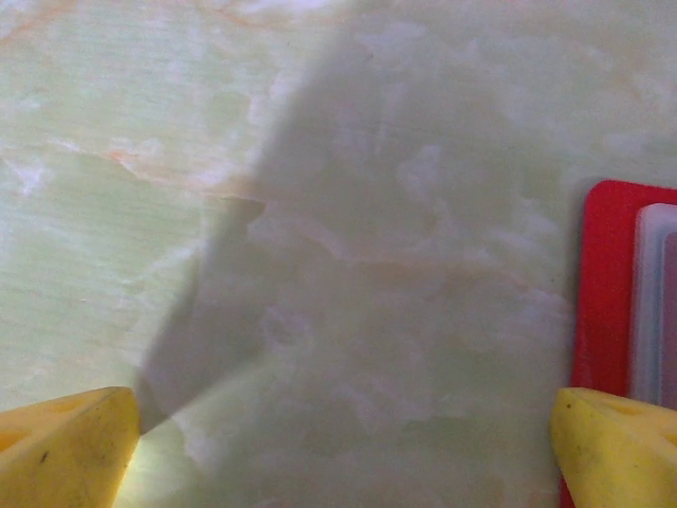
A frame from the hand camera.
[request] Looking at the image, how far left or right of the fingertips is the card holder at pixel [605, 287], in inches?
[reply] 2.4 in to the right
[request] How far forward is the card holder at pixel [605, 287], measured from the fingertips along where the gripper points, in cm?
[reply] 1.3 cm
